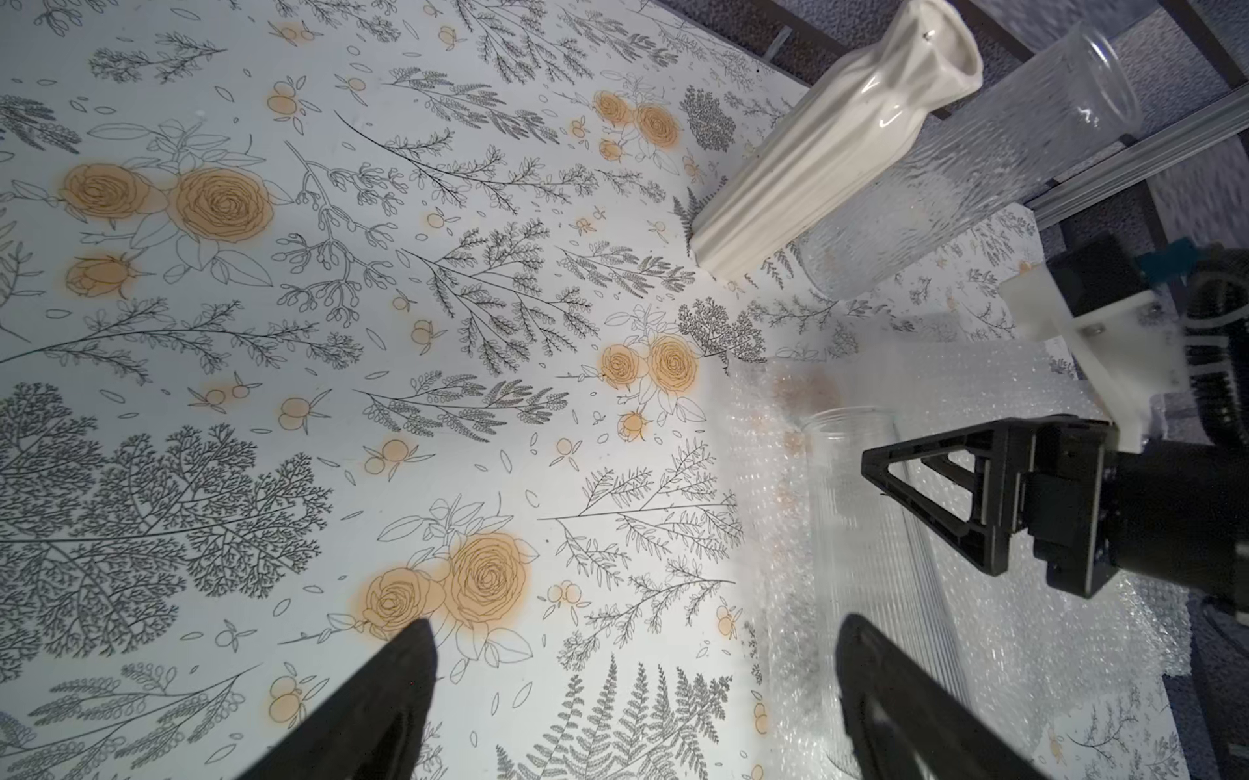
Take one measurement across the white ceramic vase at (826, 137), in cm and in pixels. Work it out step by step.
True size ≈ 5.7 cm
Endpoints: (797, 104), (867, 183)
Size in pixels = √((867 - 797)² + (183 - 104)²) = 106 px
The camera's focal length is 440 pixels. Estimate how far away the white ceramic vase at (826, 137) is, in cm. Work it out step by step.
Distance from the camera = focal length × true size / size in pixels = 440 × 5.7 / 106 = 23.7 cm
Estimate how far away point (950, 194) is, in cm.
30.3
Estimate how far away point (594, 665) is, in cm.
24.1
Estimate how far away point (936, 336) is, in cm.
46.5
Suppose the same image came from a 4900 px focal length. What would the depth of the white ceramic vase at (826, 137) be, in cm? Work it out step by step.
Distance from the camera = focal length × true size / size in pixels = 4900 × 5.7 / 106 = 263.5 cm
